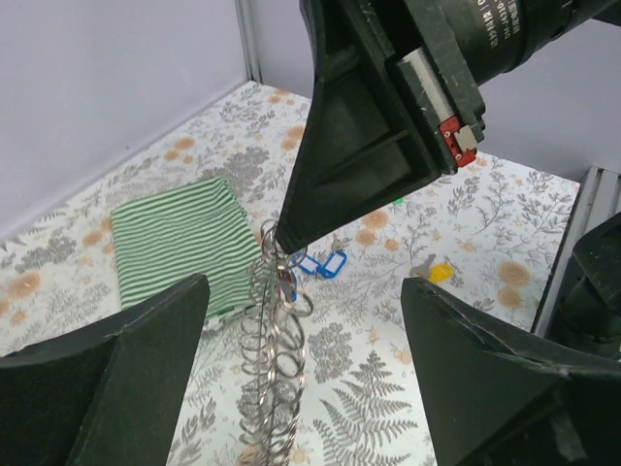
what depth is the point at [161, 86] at 73 cm
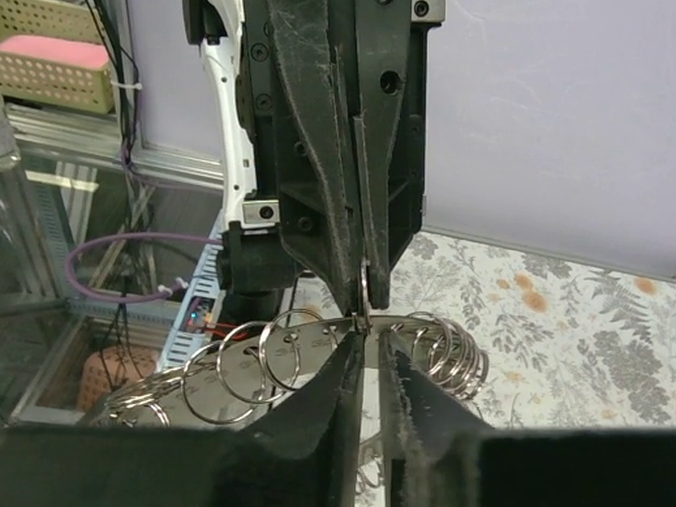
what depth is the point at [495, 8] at 66 cm
